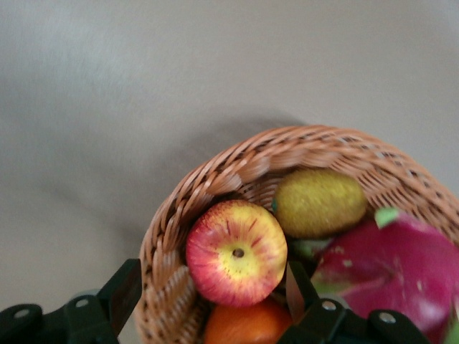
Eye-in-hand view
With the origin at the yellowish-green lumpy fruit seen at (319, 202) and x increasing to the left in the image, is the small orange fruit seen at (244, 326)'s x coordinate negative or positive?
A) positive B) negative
A

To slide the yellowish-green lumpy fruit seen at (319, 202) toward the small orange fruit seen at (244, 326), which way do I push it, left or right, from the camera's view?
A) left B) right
A

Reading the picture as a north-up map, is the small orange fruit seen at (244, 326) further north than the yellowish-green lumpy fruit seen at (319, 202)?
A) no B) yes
A

